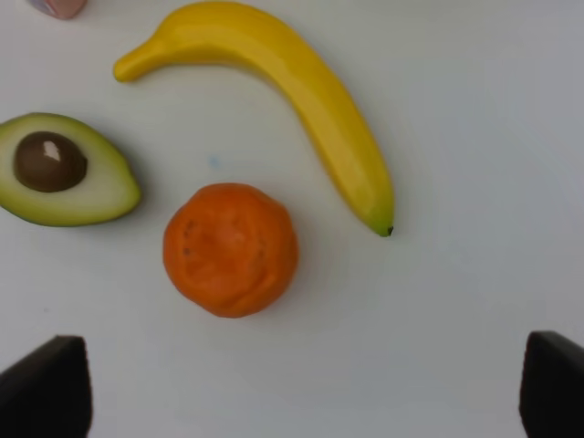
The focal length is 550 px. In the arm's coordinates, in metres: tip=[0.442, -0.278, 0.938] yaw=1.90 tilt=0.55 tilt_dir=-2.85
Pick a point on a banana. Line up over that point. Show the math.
Banana: at (292, 87)
Going straight down, the gripper lands at: (290, 330)
Gap right in the picture: about 0.001 m
Gap up in the picture: about 0.139 m
Picture right, in the arm's axes = (cos(yaw), sin(yaw)) = (cos(1.90), sin(1.90)) = (-0.323, 0.946)
Picture up, in the arm's axes = (-sin(yaw), cos(yaw)) = (-0.946, -0.323)
Move = gap right * picture right + gap up * picture up = 0.001 * (-0.323, 0.946) + 0.139 * (-0.946, -0.323) = (-0.132, -0.044) m
Target = tip + move = (0.442, -0.278) + (-0.132, -0.044) = (0.310, -0.322) m
Length of the move = sqrt((-0.132)^2 + (-0.044)^2) = 0.139 m
Lined up already (within 0.02 m)? 0.139 >= 0.02, so no
